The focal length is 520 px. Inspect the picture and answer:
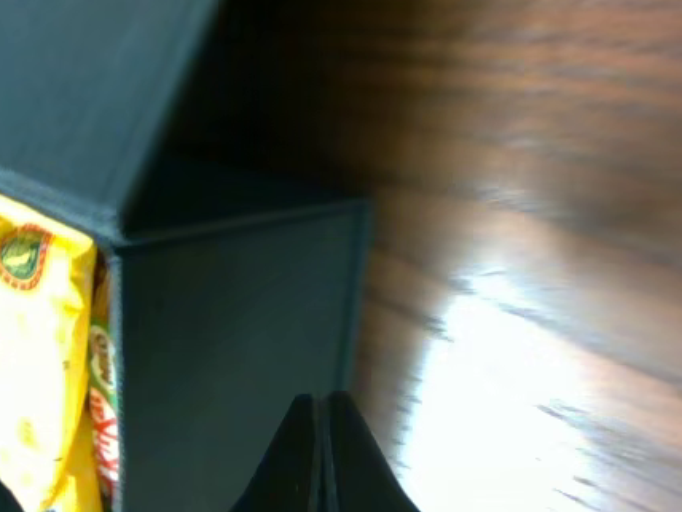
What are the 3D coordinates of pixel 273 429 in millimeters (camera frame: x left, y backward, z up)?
(19, -142, -48)

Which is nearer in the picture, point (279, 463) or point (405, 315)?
point (279, 463)

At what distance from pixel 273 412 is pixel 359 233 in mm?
54

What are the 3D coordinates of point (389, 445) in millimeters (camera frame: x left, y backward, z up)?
(-15, -162, -58)

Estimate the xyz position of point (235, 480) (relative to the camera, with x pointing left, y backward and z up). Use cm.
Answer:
(2.8, -13.5, -5.9)

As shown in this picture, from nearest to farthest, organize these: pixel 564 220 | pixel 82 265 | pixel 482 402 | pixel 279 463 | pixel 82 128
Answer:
pixel 279 463 → pixel 82 128 → pixel 564 220 → pixel 482 402 → pixel 82 265

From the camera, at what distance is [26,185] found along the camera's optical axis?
0.317 feet

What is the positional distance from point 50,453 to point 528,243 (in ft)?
0.624

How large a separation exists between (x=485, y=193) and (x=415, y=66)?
0.038 m

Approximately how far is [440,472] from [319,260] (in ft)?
0.242

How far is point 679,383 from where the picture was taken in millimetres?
115

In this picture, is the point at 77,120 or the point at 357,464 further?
the point at 77,120

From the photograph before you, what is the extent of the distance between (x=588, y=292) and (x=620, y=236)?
0.048 feet

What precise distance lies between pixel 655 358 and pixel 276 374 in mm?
88

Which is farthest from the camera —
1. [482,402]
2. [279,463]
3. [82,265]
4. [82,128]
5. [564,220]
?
[82,265]

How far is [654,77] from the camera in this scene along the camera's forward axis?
0.348ft

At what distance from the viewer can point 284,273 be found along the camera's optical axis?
12.4 centimetres

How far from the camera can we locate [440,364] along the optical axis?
0.481 ft

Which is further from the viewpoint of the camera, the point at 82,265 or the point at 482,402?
the point at 82,265

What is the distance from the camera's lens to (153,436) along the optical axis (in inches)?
4.20

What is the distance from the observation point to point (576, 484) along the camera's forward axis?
0.132 metres

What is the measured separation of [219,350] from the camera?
0.114 meters

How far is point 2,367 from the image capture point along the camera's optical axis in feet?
0.649
